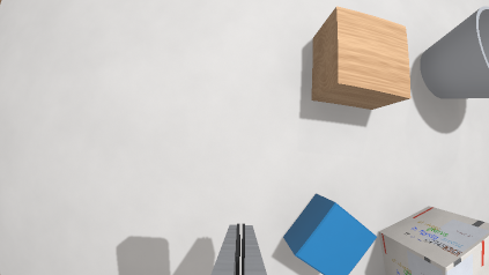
Q: Figure out whether the cup lies left or right of the hand.
A: The cup? right.
Q: Find the depth of the point at 214,2.
A: 198 mm from the camera.
Q: For alignment with the box near 442,259, would you move the gripper left or right?
A: The box near 442,259? right.
Q: From the fingertips, how would one move along the gripper's axes to arrive at the cube near 360,61?
A: The cube near 360,61 is 76 mm right, 74 mm up and 78 mm forward.
Q: Is the cube near 328,238 less than 130 mm from the gripper's fingertips?
A: Yes
Q: Relative to the gripper, how far over to the left or right is the point at 214,2?
A: 26 mm left, more or less.
